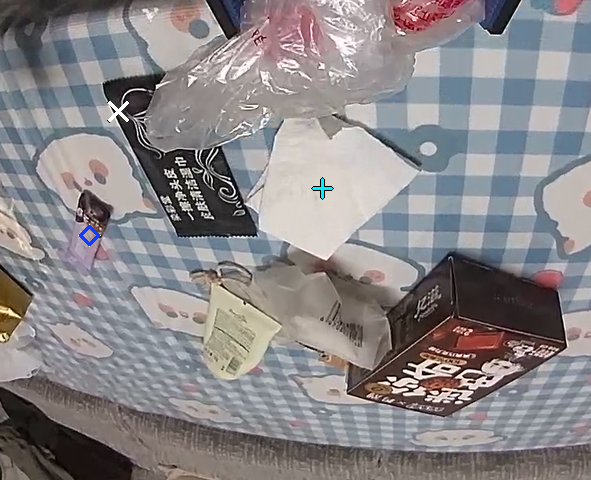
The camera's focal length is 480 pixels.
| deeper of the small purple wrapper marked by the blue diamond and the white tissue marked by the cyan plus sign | The small purple wrapper. |
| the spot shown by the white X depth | 256 mm. |
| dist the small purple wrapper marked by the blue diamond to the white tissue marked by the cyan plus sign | 197 mm. |
